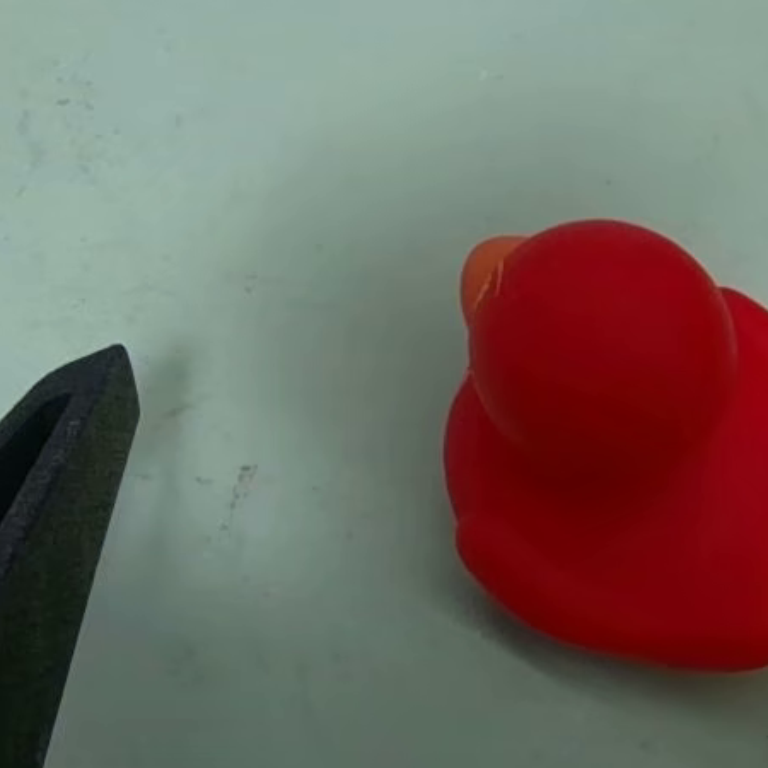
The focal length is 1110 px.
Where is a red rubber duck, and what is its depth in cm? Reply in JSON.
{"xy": [657, 483], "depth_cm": 11.5}
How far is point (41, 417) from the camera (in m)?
0.106
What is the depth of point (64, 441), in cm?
10.2
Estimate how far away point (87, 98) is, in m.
0.172
